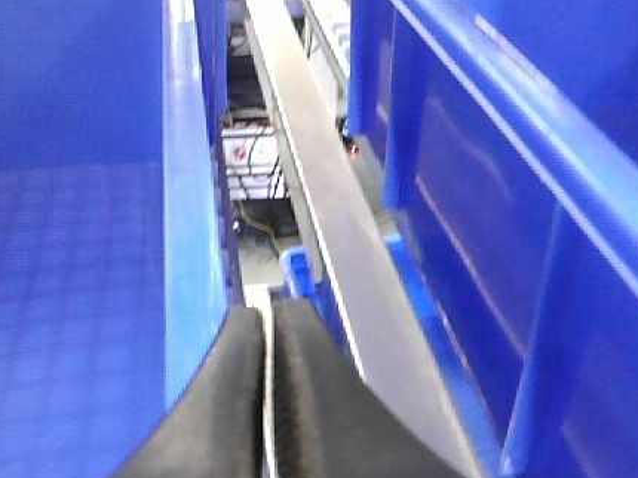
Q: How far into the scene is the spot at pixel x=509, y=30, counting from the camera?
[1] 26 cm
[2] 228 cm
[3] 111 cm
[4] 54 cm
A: [4] 54 cm
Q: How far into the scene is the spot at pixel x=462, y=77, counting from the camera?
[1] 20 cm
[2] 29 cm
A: [2] 29 cm
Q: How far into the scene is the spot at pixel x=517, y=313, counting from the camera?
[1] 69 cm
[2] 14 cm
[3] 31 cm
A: [3] 31 cm
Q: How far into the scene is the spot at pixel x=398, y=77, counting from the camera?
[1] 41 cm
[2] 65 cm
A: [1] 41 cm
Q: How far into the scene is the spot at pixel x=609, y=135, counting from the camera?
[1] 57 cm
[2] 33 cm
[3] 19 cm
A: [1] 57 cm
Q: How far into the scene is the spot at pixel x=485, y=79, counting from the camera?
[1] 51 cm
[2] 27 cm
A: [2] 27 cm
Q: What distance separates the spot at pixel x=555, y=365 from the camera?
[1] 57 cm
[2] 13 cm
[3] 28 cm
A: [3] 28 cm
